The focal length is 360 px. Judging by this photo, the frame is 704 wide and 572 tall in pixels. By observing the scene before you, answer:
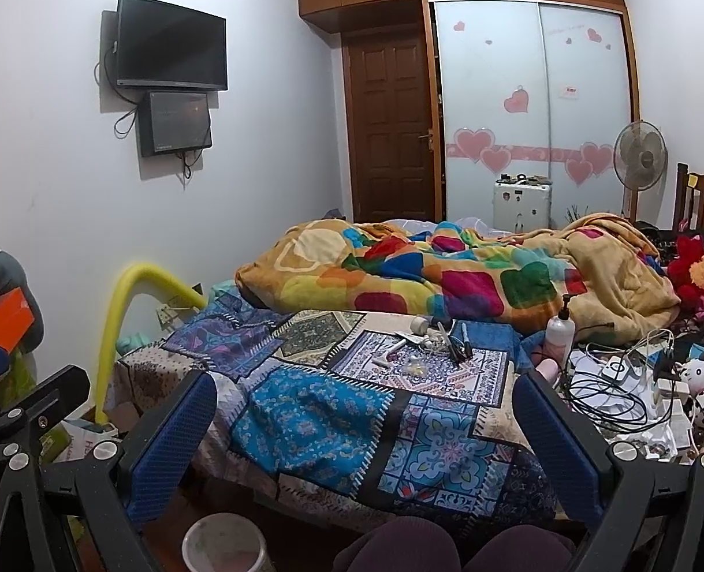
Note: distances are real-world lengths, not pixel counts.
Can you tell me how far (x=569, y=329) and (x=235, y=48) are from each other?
2166 mm

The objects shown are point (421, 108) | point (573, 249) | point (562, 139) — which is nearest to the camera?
point (573, 249)

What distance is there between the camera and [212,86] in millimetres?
1498

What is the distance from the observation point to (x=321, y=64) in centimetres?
273.1

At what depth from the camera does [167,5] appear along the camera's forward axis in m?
1.071

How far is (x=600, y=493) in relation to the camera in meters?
0.066

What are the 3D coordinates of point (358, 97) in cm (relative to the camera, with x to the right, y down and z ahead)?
(5.6, -174.8, 298.4)

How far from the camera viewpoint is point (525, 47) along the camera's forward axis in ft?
6.108

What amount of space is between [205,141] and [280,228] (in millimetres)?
990

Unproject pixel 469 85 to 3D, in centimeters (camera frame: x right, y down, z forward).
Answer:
(81.9, -140.0, 211.7)

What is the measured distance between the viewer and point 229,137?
5.949 ft

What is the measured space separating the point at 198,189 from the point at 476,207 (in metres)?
1.850

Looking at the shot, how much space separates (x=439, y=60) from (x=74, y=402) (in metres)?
2.690

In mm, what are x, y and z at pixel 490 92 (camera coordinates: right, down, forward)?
(956, -1348, 2085)

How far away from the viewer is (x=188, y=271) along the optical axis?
1651mm

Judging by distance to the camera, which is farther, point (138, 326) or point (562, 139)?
point (562, 139)

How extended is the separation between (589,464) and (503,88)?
262.2 cm

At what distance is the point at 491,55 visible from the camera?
1972 mm

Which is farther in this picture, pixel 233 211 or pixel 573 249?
pixel 233 211

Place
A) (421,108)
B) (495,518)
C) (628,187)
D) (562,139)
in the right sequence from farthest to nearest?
(421,108), (562,139), (628,187), (495,518)

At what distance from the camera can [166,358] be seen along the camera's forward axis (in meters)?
0.714

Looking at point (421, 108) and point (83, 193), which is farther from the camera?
point (421, 108)

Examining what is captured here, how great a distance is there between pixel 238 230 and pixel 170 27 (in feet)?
3.983
